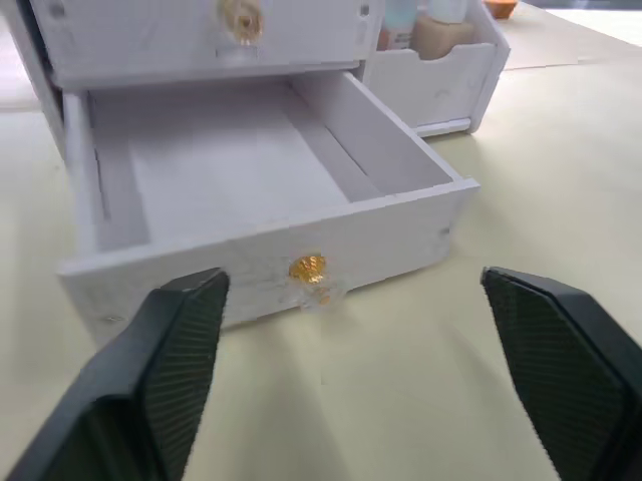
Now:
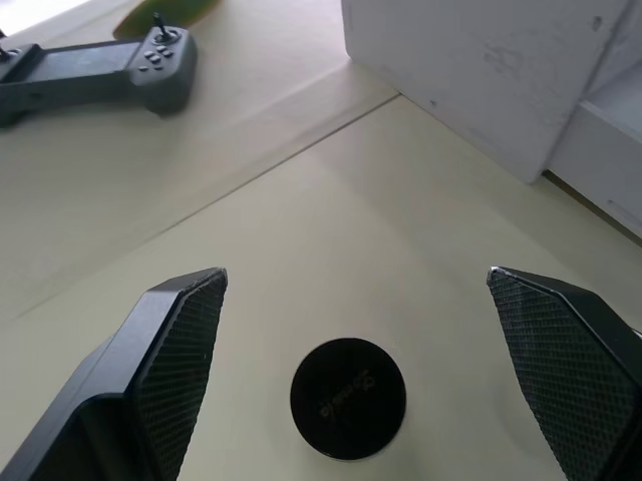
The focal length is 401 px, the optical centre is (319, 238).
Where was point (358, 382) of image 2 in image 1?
out of view
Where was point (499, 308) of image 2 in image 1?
on the gripper
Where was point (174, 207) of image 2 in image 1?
out of view
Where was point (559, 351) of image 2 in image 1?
on the gripper
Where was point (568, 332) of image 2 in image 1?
on the gripper
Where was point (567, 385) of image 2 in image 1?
on the gripper
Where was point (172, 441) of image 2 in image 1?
on the gripper
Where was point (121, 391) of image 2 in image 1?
on the gripper
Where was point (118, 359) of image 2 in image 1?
on the gripper
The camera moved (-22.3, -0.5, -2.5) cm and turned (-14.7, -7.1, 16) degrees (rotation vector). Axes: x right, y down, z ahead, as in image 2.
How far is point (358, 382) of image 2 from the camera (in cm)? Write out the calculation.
In image 1: out of view, so can't triangulate
Depth by eye ≈ 16.2 cm
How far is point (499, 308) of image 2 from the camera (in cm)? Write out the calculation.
In image 1: it moves with the camera, so can't triangulate
Depth by eye ≈ 9.6 cm
